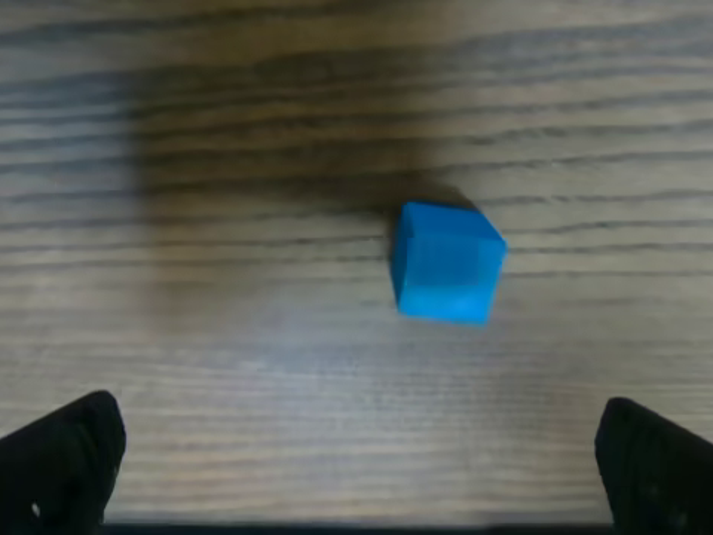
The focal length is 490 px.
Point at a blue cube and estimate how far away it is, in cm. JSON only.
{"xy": [446, 263], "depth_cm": 12.9}
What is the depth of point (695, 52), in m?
0.133
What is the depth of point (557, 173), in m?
0.146
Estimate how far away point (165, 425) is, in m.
0.183
